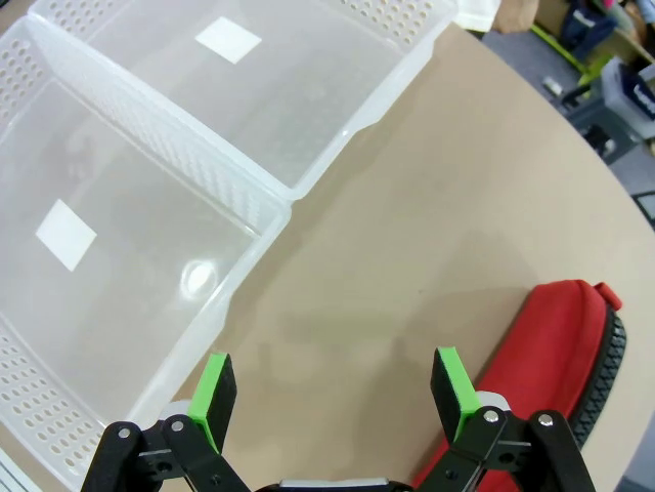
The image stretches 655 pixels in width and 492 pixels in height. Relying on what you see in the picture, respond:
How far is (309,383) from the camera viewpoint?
0.25 m

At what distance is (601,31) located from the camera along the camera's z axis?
1171mm

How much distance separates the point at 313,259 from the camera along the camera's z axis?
0.26 m

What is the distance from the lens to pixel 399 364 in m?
0.26

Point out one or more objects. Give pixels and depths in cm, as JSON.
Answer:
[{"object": "red fabric pouch", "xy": [553, 379], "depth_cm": 20.6}]

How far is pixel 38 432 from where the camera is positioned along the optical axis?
0.513 ft

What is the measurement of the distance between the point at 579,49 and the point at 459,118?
1813 mm

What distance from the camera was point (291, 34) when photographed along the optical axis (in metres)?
0.29

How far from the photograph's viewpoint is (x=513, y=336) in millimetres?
259

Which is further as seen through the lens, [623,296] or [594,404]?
[623,296]

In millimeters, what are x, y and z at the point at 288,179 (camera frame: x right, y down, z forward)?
(-30, -52, 266)

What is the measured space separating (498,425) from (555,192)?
29.9cm

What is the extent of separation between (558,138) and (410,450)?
328 mm

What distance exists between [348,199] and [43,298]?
24.9 centimetres

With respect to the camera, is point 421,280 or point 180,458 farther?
point 421,280

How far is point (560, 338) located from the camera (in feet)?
0.71

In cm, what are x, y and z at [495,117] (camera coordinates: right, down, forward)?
(15.6, -12.6, 31.0)

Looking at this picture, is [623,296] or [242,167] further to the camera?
[623,296]
